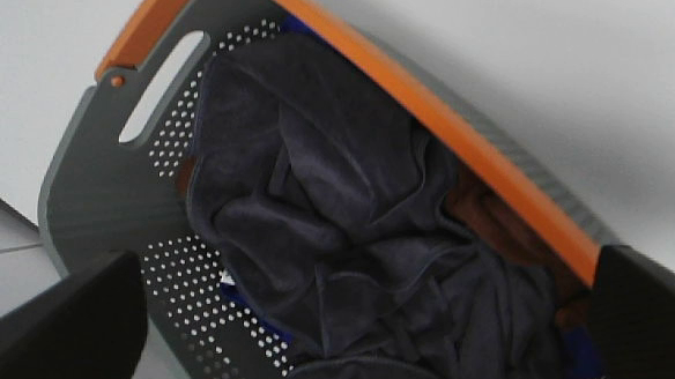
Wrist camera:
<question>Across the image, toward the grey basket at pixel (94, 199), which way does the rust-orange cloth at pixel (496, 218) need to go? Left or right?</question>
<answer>left</answer>
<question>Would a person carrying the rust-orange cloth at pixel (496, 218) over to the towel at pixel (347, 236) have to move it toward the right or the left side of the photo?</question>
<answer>left</answer>
